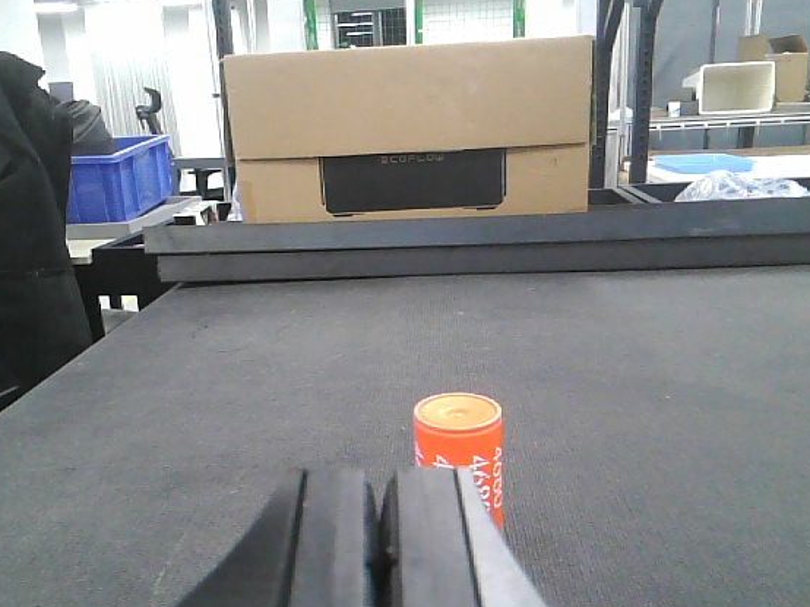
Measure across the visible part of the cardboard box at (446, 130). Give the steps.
True span ~ 45.5 cm
Opposite edges: (235, 141), (588, 123)
Apparent span = sqrt((588 - 235)**2 + (141 - 123)**2) = 353 px
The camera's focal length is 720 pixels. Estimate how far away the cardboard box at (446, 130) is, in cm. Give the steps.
Distance = focal length * true span / apparent span = 720 * 45.5 / 353 = 92.8 cm
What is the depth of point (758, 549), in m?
0.379
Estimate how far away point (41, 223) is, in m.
1.251
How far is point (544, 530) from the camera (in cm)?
42.7
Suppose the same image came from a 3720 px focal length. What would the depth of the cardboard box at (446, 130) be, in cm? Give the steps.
Distance = focal length * true span / apparent span = 3720 * 45.5 / 353 = 479.5 cm
